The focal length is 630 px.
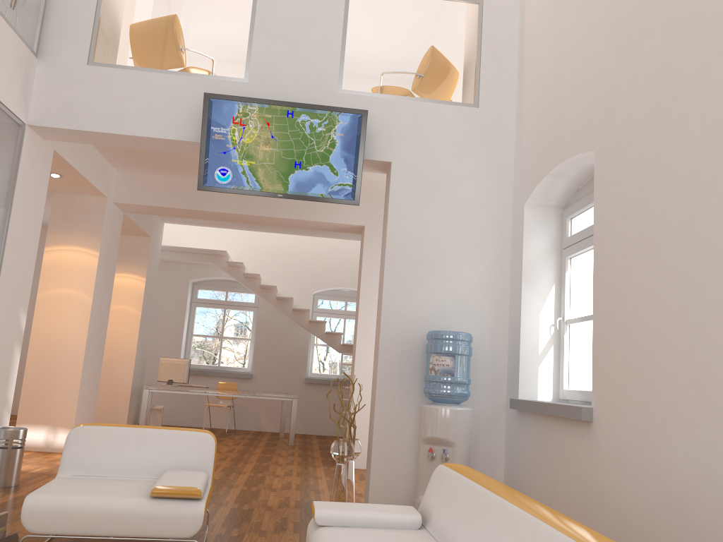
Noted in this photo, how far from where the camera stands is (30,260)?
18.5 feet

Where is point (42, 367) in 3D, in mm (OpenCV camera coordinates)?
(-3659, 1104, 7170)

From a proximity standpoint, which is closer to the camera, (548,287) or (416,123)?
(548,287)

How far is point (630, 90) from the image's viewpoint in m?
3.62

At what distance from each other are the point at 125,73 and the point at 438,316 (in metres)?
3.46

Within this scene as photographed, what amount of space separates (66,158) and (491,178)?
4163mm

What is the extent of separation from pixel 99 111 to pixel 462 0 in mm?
3479

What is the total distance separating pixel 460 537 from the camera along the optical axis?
8.55ft

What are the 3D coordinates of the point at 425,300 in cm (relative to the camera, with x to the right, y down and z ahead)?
(55, 26, 541)

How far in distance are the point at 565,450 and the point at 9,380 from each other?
460 centimetres

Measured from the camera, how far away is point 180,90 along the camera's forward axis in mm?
5519

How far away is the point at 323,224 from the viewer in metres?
8.07

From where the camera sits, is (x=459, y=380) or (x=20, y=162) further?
(x=20, y=162)

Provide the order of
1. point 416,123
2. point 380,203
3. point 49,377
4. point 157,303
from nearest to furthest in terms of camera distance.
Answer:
point 416,123 → point 49,377 → point 380,203 → point 157,303

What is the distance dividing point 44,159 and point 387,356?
11.8ft

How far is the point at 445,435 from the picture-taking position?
15.7 ft

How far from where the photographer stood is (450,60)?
5.83 metres

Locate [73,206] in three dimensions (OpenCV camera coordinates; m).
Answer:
(-3.45, -0.77, 7.50)

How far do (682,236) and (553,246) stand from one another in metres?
2.30

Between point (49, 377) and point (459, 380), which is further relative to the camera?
point (49, 377)

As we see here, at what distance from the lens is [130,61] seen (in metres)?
5.54

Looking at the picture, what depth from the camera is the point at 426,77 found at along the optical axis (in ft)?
19.0

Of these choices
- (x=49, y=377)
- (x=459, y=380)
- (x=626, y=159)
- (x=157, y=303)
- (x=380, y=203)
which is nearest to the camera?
(x=626, y=159)
